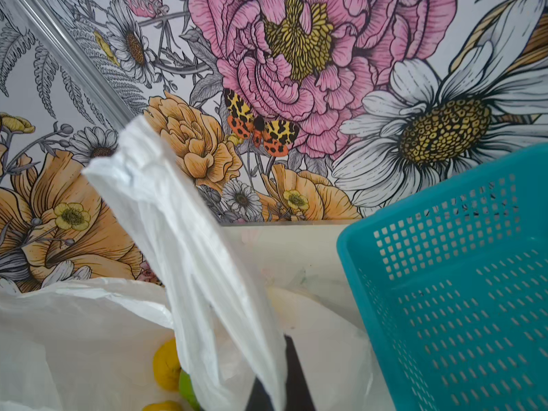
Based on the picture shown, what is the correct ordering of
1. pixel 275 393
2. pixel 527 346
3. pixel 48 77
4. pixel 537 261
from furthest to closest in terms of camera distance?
pixel 48 77
pixel 537 261
pixel 527 346
pixel 275 393

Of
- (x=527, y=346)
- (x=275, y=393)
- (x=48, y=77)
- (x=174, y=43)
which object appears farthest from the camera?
(x=48, y=77)

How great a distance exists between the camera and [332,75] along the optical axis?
0.327 metres

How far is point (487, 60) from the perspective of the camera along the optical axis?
24.7cm

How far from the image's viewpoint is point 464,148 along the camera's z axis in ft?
1.014

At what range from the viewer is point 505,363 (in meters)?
0.214

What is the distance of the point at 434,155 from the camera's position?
0.332 m

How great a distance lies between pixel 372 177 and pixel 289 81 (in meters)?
0.202

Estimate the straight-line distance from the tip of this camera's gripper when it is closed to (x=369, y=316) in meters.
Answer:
0.153

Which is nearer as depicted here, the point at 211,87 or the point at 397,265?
the point at 397,265

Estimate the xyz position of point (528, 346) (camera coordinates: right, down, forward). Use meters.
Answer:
(0.252, 0.129, 0.215)

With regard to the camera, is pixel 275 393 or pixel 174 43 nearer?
pixel 275 393

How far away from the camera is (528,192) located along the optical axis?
0.260 meters

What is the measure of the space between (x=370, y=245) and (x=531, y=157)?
0.629 feet

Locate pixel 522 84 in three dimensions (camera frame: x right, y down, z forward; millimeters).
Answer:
(268, -122, 247)

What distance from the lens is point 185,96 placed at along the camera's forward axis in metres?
0.475

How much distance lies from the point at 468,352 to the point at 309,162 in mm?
331

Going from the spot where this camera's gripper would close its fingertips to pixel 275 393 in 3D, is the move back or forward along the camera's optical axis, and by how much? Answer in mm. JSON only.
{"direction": "back", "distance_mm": 30}

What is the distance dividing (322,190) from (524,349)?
33.4 cm

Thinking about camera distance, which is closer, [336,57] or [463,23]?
[463,23]

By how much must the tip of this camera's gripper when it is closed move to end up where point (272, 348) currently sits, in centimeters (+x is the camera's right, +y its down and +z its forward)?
(-0.3, -0.9, -1.6)

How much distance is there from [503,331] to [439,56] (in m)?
0.288

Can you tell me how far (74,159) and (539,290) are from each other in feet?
2.649

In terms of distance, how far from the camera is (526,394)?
19.4 cm

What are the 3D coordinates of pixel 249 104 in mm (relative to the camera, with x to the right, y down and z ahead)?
(-43, -167, 419)

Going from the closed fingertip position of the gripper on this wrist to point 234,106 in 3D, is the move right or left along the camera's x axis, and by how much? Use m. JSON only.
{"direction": "left", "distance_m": 0.075}

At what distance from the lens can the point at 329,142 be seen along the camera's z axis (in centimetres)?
39.2
